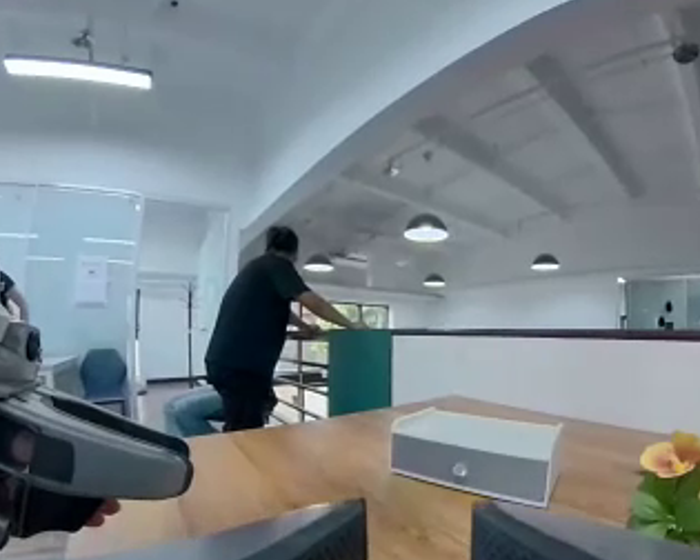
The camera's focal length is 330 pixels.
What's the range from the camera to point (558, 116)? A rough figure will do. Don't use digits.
Three hundred twenty-two centimetres.
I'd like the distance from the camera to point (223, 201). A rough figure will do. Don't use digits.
Three hundred eighty-three centimetres.
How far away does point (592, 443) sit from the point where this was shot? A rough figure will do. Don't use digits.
Fifty-two centimetres.
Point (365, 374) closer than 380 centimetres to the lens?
Yes.
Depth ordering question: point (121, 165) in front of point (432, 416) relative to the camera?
No.
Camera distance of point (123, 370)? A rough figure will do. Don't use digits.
Three hundred two centimetres.
